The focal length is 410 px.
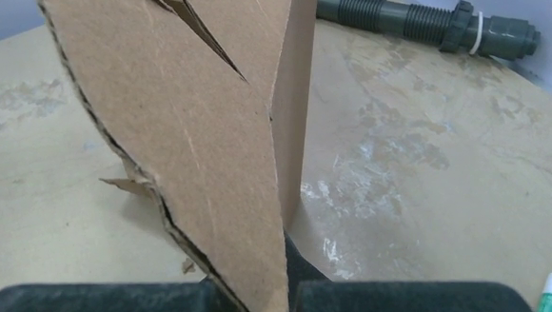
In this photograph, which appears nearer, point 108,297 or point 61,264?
point 108,297

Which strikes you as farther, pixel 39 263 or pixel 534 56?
pixel 534 56

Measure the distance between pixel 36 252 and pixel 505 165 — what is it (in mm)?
504

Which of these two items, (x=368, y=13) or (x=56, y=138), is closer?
(x=56, y=138)

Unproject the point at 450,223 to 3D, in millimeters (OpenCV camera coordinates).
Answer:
(172, 66, 409)

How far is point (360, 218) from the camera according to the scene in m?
0.420

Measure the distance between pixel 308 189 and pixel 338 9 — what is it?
0.992 feet

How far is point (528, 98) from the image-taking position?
19.78 inches

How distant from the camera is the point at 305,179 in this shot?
0.454 m

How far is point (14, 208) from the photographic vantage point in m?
0.464

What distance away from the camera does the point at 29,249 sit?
1.407 ft

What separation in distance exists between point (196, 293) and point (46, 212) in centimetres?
49.4

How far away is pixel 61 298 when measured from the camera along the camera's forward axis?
33mm

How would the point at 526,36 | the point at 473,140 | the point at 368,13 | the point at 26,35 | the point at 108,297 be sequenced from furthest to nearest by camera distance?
the point at 26,35 > the point at 368,13 > the point at 526,36 > the point at 473,140 > the point at 108,297

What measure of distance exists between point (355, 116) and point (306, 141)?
0.235 feet

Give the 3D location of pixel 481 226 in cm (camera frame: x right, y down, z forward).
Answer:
(19.9, 6.9, 40.3)

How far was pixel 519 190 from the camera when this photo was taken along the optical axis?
42.4 cm

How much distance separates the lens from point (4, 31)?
27.83 inches

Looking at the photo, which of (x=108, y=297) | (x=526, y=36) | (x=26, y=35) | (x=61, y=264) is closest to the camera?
(x=108, y=297)

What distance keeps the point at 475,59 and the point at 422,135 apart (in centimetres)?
16.3

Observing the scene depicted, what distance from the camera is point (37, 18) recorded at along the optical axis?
2.358 feet

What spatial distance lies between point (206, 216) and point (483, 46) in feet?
1.833

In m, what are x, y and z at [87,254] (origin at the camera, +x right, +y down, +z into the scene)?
(-0.193, 0.100, 0.420)
